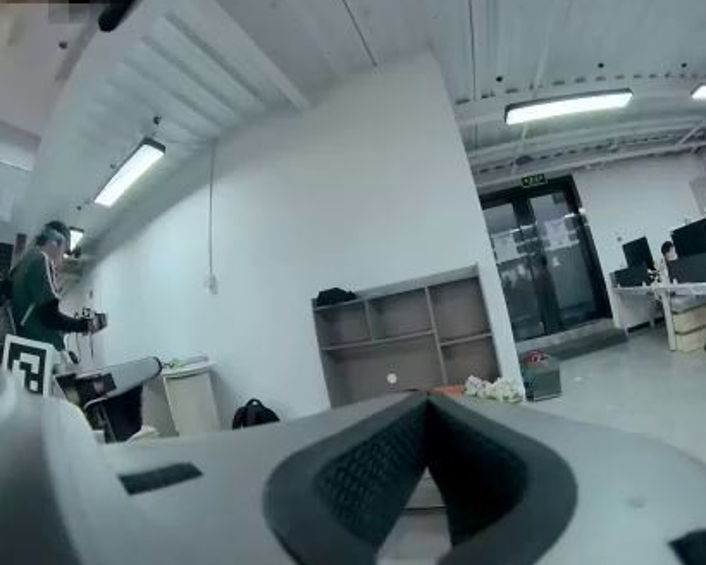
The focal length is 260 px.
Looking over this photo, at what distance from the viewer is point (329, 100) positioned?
1680 mm

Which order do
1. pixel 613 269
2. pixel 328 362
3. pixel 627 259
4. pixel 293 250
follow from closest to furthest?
pixel 328 362, pixel 293 250, pixel 627 259, pixel 613 269

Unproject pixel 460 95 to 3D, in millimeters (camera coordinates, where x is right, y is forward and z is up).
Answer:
(874, 1853, 1688)

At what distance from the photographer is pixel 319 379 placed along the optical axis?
156.0 centimetres

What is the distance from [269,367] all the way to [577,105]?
304.2 centimetres

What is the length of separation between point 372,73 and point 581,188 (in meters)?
3.63

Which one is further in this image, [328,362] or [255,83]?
[255,83]

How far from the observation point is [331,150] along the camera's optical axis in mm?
1620

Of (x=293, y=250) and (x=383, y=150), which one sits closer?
(x=383, y=150)

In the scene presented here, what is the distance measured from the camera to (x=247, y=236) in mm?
1894

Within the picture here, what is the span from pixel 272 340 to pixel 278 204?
89.5cm

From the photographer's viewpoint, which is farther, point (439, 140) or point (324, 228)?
point (324, 228)

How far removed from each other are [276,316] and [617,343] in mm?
4189

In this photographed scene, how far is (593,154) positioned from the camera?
2503 mm

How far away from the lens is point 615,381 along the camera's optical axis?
1.61 meters

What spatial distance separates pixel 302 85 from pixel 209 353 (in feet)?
7.11

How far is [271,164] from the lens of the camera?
1.85m

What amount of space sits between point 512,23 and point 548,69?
0.68 metres

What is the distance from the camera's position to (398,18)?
1.18m

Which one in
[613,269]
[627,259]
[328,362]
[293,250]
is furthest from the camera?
[613,269]

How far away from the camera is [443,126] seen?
4.270 ft

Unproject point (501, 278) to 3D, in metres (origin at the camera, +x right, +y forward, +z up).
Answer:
(2.255, 3.542, 0.039)

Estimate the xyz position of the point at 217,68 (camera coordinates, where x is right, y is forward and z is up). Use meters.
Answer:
(-1.043, 1.478, 1.425)
